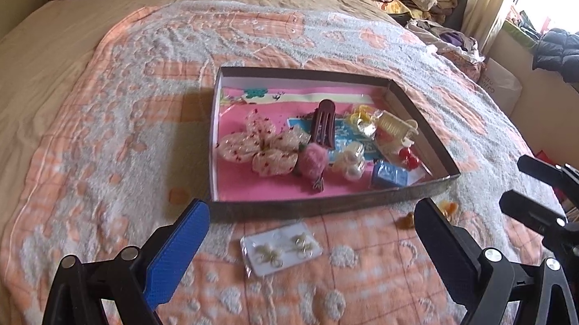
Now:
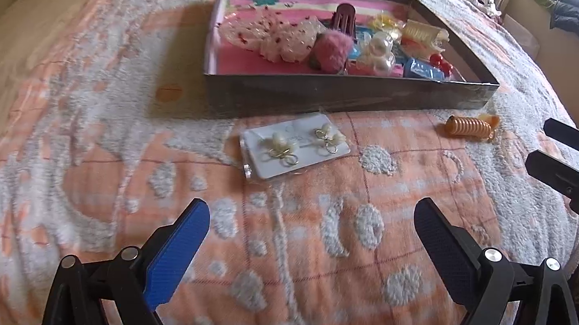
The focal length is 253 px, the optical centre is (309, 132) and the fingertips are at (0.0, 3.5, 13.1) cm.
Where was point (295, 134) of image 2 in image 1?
[281, 242]
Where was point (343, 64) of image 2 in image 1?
[321, 174]
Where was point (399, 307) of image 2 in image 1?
out of view
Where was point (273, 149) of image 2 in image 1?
[265, 254]
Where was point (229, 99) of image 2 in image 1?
[229, 210]
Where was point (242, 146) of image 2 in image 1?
[243, 252]
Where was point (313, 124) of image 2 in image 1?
[294, 232]
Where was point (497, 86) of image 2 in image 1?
[458, 174]
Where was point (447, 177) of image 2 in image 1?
[401, 263]
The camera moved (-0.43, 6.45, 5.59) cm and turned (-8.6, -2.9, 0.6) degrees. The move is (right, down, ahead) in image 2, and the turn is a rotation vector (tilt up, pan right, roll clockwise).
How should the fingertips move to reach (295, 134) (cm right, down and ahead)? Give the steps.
Match in image 1: (281, 242)
Lens distortion: too large to triangulate
Depth by eye ~ 16.8 cm
Right of the camera = (x - centre x) * depth / focal length = (295 - 309) * 16.8 / 253 = -0.9 cm
Down from the camera = (y - centre y) * depth / focal length = (134 - 132) * 16.8 / 253 = 0.1 cm
From the fingertips = (right, down, depth) - fingertips = (-0.9, 0.1, 16.8) - (0.0, 3.5, 13.1) = (-0.9, -3.4, 3.7) cm
Is that point where the fingertips would close? no
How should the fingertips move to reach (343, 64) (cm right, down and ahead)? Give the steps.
Match in image 1: (321, 174)
Lens distortion: small
With the camera's turn undone = (321, 174) rotated by (8.6, 2.9, -0.6) degrees = (334, 136)
Disparity in y = 136 - 64 = 72 px
Pixels from centre = 136 - 132 = 4 px
Depth = (focal length * move down - pixels from centre * move ahead) / disparity = (253 * 6.45 - 4 * 5.59) / 72 = (1631.85 - 22.36) / 72 = 1609.49 / 72 = 22.4 cm
Right of the camera ~ 3.1 cm
Down from the camera ~ -6.3 cm
From the fingertips = (right, down, depth) - fingertips = (3.1, -6.3, 22.4) - (0.0, 3.5, 13.1) = (3.1, -9.8, 9.3) cm
Is that point where the fingertips would close? no
